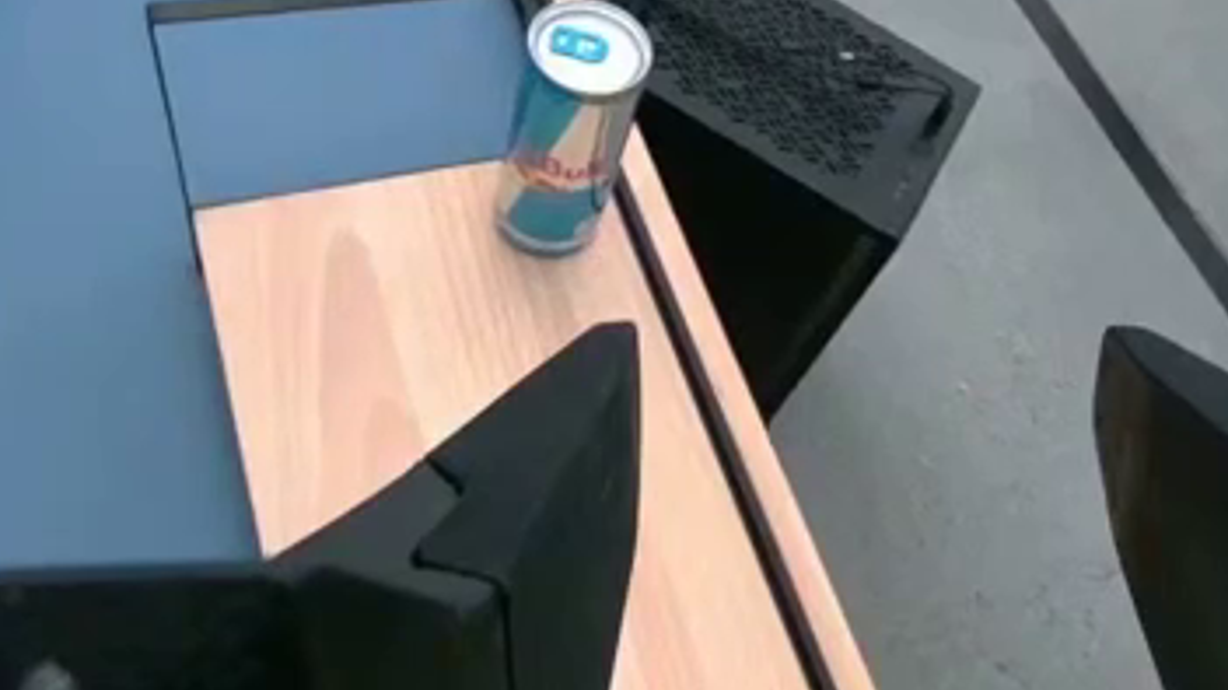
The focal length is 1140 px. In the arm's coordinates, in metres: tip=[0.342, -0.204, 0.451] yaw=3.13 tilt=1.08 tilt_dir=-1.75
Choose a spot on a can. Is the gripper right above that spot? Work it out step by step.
Can: pixel (586, 71)
Where the gripper would land: below the image
Error right in the image: about -0.018 m
Error up in the image: about 0.282 m
Image right, in the arm's axes = (cos(yaw), sin(yaw)) = (cos(3.13), sin(3.13)) = (-1.000, 0.012)
Image up, in the arm's axes = (-sin(yaw), cos(yaw)) = (-0.012, -1.000)
Move = error right * image right + error up * image up = -0.018 * (-1.000, 0.012) + 0.282 * (-0.012, -1.000) = (0.015, -0.282) m
Goal = tip + move = (0.342, -0.204) + (0.015, -0.282) = (0.357, -0.486) m
Length of the move = sqrt(0.015^2 + (-0.282)^2) = 0.282 m
Lined up (within 0.02 m)? 0.282 >= 0.02, so no
